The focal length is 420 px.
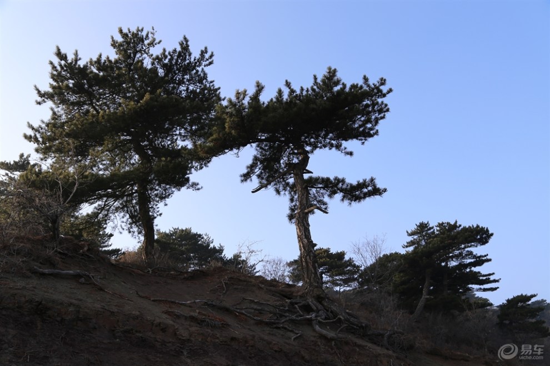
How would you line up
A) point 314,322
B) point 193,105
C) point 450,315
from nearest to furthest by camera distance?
point 314,322, point 193,105, point 450,315

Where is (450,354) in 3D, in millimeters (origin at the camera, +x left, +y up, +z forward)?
(-5316, -5206, 12867)

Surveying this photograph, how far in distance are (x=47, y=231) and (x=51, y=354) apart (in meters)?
5.19

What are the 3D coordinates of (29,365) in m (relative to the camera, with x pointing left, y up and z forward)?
(3.04, -2.26, 5.26)

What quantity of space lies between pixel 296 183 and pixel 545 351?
91.9ft

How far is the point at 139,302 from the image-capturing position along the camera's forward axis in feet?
27.7

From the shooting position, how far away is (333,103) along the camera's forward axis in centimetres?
1252

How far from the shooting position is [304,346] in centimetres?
931

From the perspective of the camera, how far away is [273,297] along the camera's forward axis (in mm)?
11820

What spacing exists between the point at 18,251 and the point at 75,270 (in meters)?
1.16

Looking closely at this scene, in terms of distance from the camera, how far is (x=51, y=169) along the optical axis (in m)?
11.6

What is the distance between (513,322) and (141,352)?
107 feet

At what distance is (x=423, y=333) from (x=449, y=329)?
176 inches

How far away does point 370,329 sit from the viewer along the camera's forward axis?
1170 cm

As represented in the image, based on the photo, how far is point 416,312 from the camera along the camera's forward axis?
91.8 feet

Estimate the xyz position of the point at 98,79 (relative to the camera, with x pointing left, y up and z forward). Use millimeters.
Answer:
(6629, 3883, 15945)

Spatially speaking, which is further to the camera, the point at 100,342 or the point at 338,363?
the point at 338,363

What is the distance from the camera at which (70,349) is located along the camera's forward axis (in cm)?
595

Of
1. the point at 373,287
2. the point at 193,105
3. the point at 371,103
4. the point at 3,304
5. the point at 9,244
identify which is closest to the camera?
the point at 3,304

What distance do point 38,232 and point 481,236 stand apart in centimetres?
2814

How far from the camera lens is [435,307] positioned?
2964 centimetres

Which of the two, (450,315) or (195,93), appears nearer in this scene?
(195,93)

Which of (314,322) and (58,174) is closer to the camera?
(314,322)
